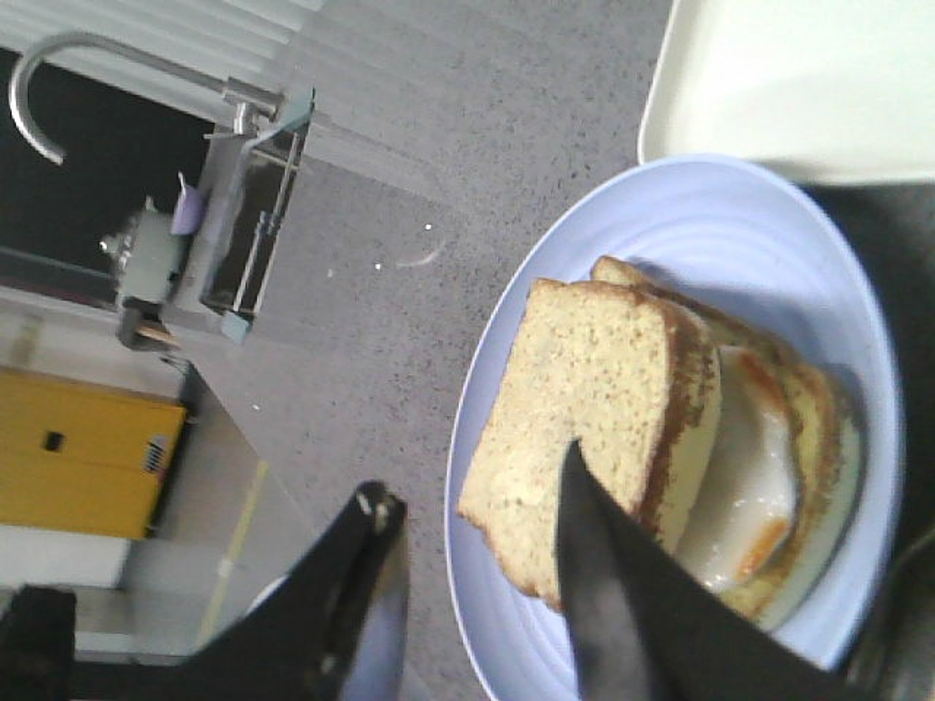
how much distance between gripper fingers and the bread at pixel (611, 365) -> approximately 12.2 cm
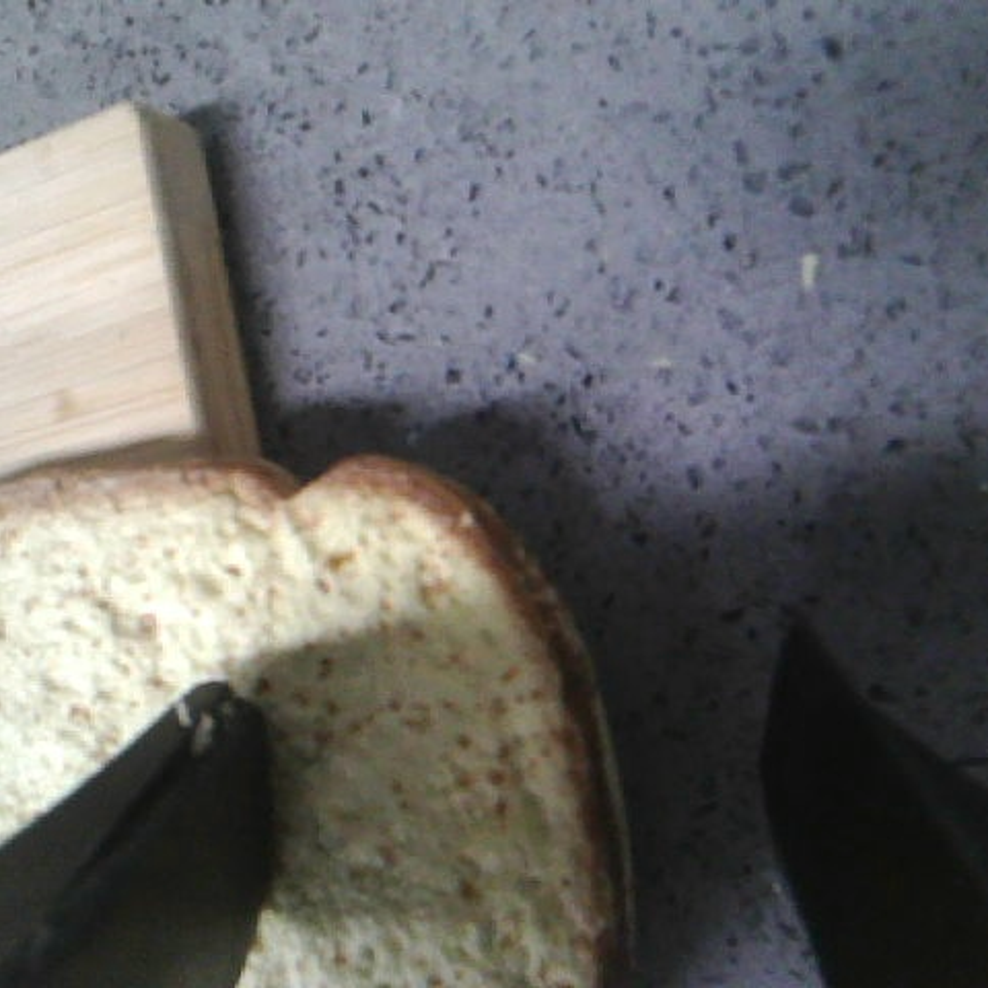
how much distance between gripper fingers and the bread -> approximately 7.1 cm
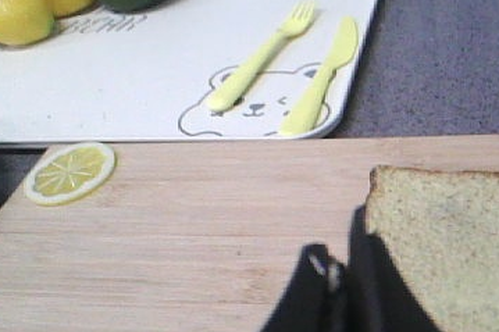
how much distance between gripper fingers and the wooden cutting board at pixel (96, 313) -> approximately 28.0 cm
